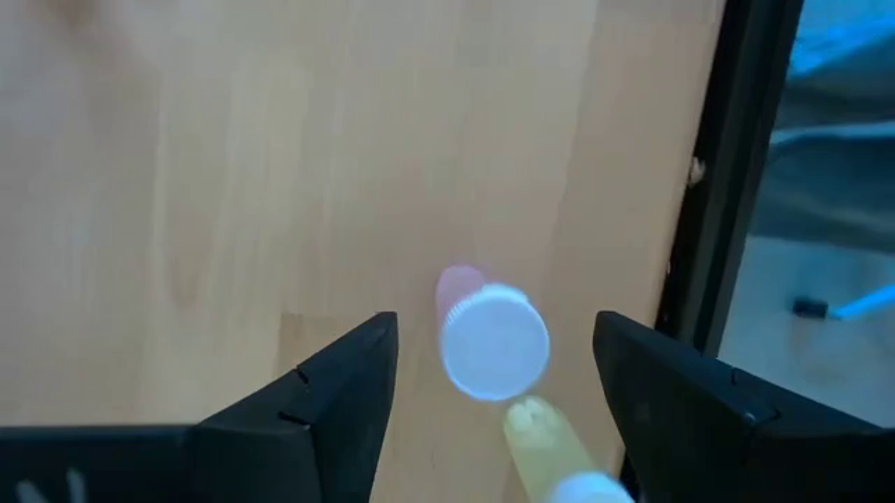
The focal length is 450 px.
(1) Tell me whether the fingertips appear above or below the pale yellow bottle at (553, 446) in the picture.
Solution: above
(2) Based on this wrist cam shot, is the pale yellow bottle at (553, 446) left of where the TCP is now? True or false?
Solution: false
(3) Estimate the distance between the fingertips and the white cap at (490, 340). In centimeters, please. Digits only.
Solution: 0.3
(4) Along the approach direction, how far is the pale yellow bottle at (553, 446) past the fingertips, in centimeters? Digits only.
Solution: 1.8
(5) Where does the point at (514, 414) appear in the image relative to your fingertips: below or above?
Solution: below
